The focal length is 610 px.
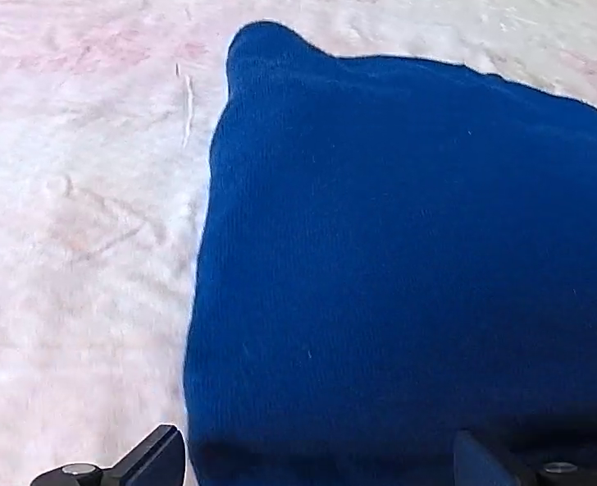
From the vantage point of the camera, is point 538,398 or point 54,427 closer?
point 538,398

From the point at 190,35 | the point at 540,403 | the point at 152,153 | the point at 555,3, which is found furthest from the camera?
the point at 555,3

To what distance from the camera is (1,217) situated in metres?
0.263

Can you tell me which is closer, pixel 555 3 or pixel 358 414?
pixel 358 414

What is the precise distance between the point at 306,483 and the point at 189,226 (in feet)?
0.455

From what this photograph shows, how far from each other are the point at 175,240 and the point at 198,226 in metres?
0.015

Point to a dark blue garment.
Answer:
(435, 270)

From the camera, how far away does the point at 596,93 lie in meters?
0.417

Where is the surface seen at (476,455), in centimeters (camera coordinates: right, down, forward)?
(3.6, 4.3, 11.6)

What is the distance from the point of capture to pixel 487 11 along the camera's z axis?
560 millimetres

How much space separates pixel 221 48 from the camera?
423 mm

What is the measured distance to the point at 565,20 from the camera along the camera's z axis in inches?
22.47

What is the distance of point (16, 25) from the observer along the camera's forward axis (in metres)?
0.453

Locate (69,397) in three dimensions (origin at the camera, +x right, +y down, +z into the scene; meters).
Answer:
(-0.080, 0.052, 0.197)

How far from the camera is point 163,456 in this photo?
4.90 inches

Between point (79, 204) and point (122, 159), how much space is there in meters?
0.041

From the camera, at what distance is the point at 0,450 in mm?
177

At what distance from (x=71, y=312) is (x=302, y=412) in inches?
4.36
